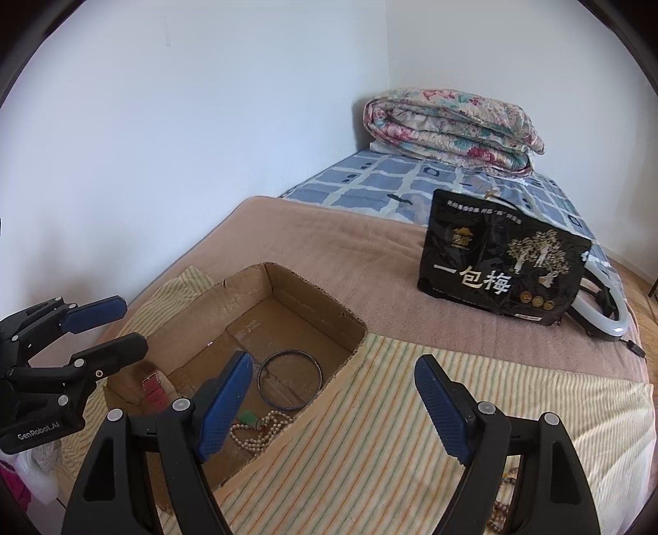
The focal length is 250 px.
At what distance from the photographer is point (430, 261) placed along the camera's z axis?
1.005ft

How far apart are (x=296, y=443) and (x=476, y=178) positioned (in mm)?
937

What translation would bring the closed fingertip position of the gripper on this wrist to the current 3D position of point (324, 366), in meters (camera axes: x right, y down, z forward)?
(-0.008, 0.050, 0.133)

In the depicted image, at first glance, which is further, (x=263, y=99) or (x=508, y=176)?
(x=508, y=176)

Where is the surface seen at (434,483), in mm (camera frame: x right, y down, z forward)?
(94, 179, 163)

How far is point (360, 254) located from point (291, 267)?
0.379 ft

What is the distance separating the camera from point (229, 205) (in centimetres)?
52.7

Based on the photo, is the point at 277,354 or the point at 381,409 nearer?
the point at 381,409

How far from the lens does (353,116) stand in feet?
2.87

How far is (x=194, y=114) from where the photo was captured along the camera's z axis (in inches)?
13.81

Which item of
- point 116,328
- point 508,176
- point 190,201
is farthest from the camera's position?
point 508,176

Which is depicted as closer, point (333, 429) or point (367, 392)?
point (333, 429)

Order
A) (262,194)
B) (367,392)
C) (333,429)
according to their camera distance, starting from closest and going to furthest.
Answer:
(333,429), (367,392), (262,194)

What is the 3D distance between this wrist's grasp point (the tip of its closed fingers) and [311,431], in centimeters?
13.5

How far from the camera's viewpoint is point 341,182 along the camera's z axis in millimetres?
710

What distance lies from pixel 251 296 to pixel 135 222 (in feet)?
0.89

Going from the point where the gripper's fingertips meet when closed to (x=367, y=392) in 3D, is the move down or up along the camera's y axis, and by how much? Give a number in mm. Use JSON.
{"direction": "down", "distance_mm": 73}

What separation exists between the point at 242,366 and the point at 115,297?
129 millimetres

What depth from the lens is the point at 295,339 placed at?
0.941ft

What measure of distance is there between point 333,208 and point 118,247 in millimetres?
459

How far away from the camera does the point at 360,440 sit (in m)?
0.20

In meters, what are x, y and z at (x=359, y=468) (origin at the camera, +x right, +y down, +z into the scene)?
(0.026, 0.164, 0.184)

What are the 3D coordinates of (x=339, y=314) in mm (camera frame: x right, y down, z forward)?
(8, 29, 254)

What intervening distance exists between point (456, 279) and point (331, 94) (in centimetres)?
78.1

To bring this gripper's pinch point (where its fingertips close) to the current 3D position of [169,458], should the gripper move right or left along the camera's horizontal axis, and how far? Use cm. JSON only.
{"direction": "left", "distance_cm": 4.5}

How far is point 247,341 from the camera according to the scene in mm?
285

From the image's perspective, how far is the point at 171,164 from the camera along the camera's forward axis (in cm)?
36.0
